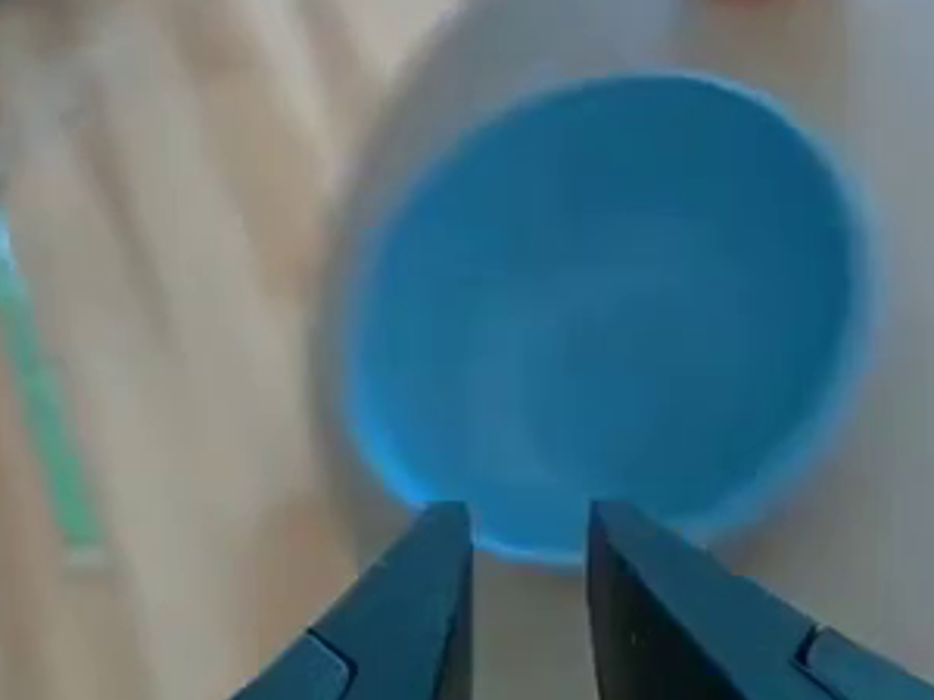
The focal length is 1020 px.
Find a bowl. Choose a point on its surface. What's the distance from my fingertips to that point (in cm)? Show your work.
Where the fingertips would meet: pixel (549, 559), depth ~ 10.9 cm
Bowl: pixel (605, 328), depth ~ 33.6 cm
Ahead = object depth - fingertip depth = 33.6 - 10.9 = 22.7 cm
Right of the fingertips ~ 4.0 cm
Down from the fingertips ~ -3.8 cm
Straight-line distance = sqrt(ahead**2 + right**2 + down**2) = sqrt(22.7**2 + 4.0**2 + (-3.8)**2) = 23.4 cm
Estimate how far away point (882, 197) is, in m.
0.327
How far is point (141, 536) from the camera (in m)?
0.401
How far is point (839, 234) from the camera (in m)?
0.266
